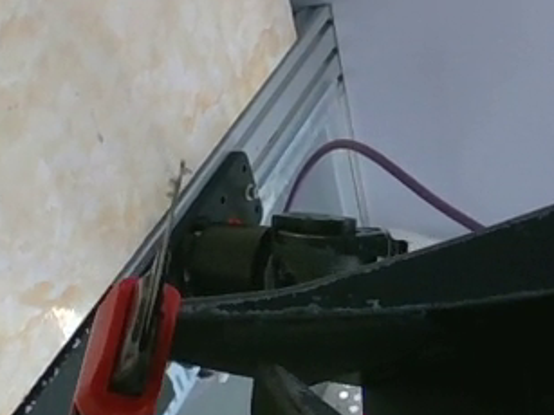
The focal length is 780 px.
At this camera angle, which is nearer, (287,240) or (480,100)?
(287,240)

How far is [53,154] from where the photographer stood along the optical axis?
43.7cm

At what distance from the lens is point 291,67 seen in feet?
2.343

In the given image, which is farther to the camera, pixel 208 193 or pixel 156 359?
pixel 208 193

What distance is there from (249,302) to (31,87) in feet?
0.975

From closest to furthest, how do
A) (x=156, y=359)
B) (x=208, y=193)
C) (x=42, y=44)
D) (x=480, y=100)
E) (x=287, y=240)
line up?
(x=156, y=359), (x=42, y=44), (x=287, y=240), (x=208, y=193), (x=480, y=100)

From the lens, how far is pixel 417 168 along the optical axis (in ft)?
2.818

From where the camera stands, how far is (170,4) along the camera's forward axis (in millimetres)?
538

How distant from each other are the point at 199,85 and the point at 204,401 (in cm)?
24.4

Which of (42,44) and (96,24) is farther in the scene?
(96,24)

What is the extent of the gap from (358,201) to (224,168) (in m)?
0.299

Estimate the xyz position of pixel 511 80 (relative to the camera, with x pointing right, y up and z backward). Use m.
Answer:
(0.200, 0.110, -0.759)

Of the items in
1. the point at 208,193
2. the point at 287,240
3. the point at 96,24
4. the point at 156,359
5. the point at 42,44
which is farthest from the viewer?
the point at 208,193

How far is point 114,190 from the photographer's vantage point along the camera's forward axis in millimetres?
493

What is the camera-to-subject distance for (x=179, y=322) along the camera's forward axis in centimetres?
16.2

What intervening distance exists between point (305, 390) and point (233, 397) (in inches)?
21.41

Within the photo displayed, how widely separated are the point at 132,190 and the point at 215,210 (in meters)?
0.093

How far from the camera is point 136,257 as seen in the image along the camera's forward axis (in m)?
0.520

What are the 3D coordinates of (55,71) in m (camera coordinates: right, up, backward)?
(-0.126, 0.078, -0.436)

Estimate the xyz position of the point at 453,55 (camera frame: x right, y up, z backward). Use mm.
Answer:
(152, 135, -764)

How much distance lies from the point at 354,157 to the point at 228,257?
345 mm

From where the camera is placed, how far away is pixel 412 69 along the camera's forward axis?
0.787 metres

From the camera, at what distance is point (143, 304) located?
0.151m
